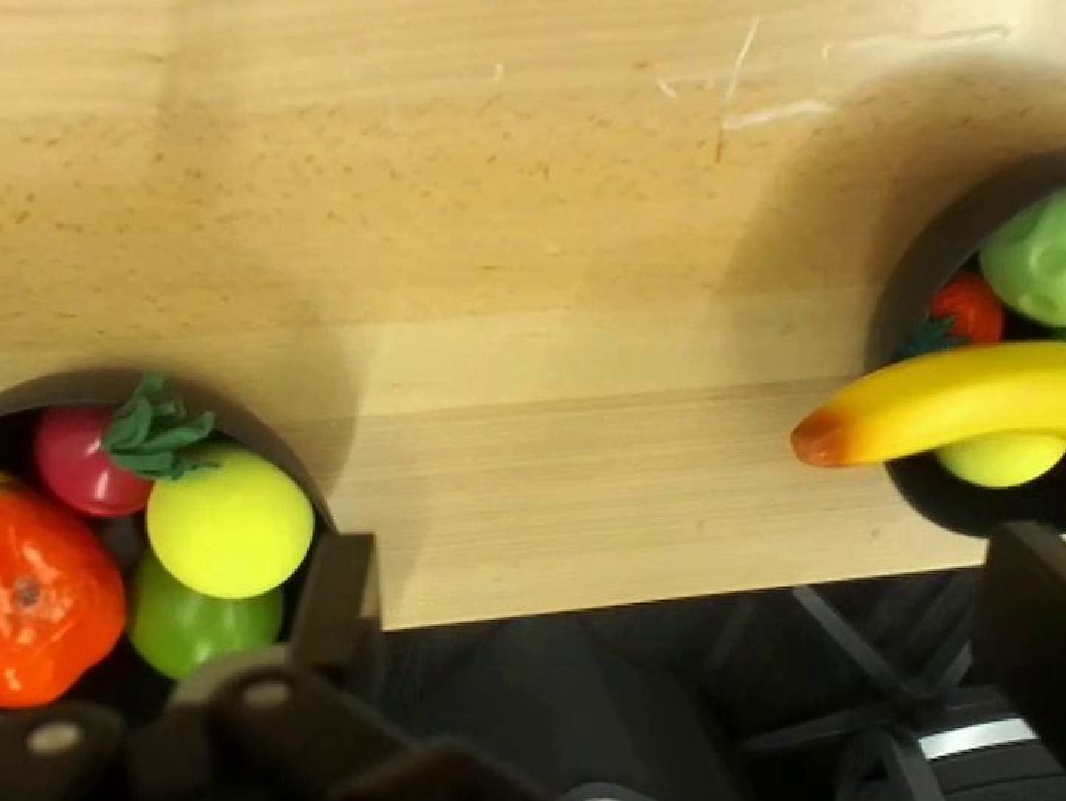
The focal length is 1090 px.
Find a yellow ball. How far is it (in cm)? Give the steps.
Pixel: (1001, 464)
Endpoints: (937, 460), (1057, 460)
Size in the image = 1057 − 937 = 120 px
True size ≈ 4.9 cm
Depth = focal length × true size ÷ size in the image = 1090 × 4.9 ÷ 120 = 44.5 cm
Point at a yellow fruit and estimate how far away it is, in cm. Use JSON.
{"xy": [232, 520], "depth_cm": 39.8}
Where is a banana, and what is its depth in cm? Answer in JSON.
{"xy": [998, 400], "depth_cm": 40.8}
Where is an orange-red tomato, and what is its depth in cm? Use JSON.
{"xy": [9, 596], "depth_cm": 40.9}
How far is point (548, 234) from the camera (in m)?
0.413
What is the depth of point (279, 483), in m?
0.402
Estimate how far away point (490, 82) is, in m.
0.380
